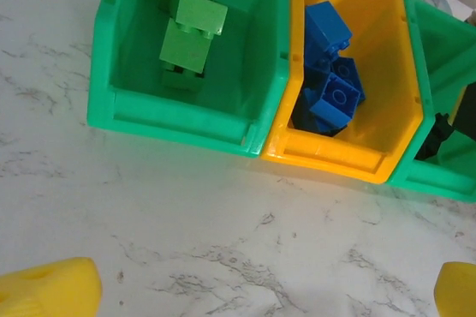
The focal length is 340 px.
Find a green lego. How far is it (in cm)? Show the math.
Location: (186, 46)
Opposite edges: (165, 39), (207, 54)
Apparent size = √((207 - 165)² + (54 - 39)²) = 45 px
Real size ≈ 3.1 cm
Distance = focal length × real size / apparent size = 340 × 3.1 / 45 = 23.4 cm
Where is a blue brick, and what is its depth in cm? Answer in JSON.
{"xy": [344, 67], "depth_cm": 33.1}
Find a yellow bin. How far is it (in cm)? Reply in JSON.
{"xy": [365, 152], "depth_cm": 27.8}
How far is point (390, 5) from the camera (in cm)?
31.8
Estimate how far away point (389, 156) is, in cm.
28.2
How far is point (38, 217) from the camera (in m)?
0.211
